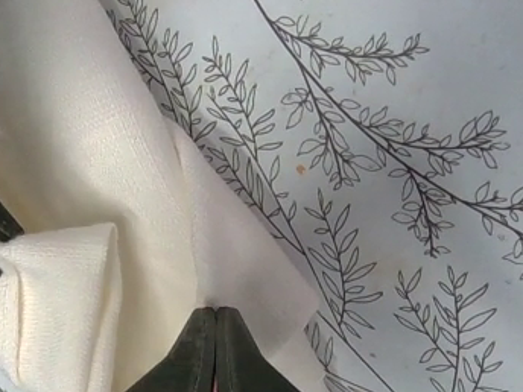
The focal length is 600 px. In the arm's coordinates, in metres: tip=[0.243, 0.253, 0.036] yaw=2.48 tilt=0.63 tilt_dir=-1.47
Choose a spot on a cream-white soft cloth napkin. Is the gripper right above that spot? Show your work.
Cream-white soft cloth napkin: pixel (142, 239)
Going straight down, the gripper lands at: (255, 283)
Offset right in the picture ≈ -0.025 m
Offset up in the picture ≈ 0.015 m
Picture right, in the arm's axes = (cos(yaw), sin(yaw)) = (cos(2.48), sin(2.48)) = (-0.789, 0.614)
Picture up, in the arm's axes = (-sin(yaw), cos(yaw)) = (-0.614, -0.789)
Move = offset right · picture right + offset up · picture up = -0.025 · (-0.789, 0.614) + 0.015 · (-0.614, -0.789) = (0.011, -0.027) m
New position = tip + move = (0.243, 0.253) + (0.011, -0.027) = (0.254, 0.226) m
Distance to move = √(0.011² + (-0.027)²) = 0.029 m
Lined up (within 0.02 m)? 0.029 ≥ 0.02, so no
